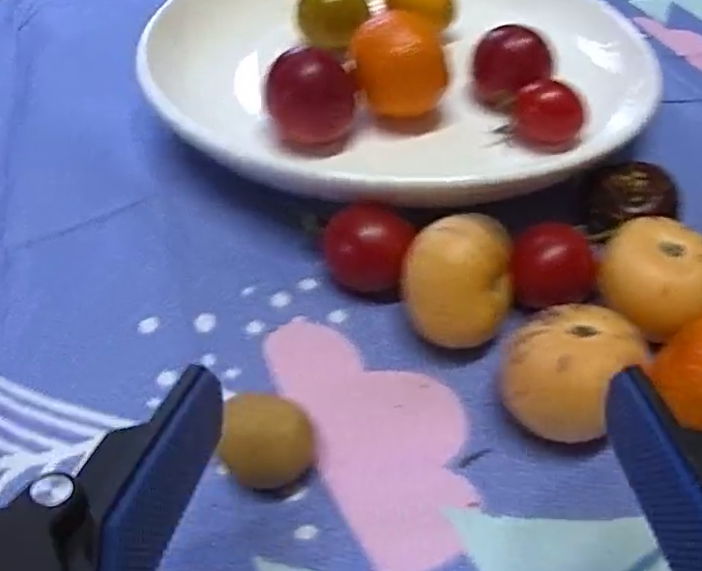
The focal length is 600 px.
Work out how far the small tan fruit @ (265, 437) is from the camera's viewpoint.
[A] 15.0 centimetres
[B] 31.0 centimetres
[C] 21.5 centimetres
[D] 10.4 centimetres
[A]
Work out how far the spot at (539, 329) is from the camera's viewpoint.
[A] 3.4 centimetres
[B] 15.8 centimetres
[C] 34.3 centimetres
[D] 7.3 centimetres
[B]
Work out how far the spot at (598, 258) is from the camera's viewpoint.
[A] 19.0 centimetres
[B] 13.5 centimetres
[A]
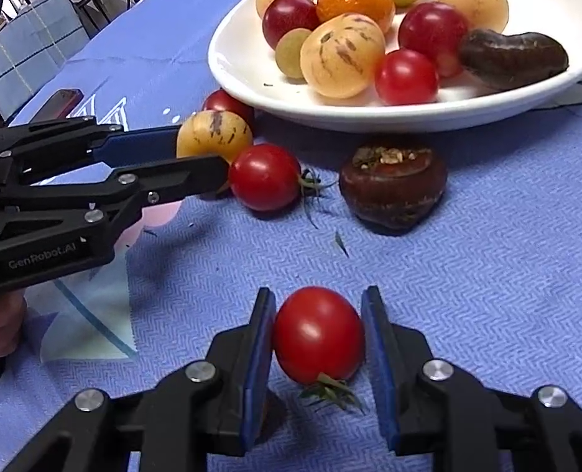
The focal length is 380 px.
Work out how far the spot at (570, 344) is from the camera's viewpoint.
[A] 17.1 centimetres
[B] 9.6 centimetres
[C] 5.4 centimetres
[B]
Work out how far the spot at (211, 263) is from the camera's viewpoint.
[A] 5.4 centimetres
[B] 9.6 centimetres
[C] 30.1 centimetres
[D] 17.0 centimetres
[D]
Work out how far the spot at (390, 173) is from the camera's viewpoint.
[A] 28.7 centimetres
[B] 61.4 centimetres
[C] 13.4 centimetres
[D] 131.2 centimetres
[C]
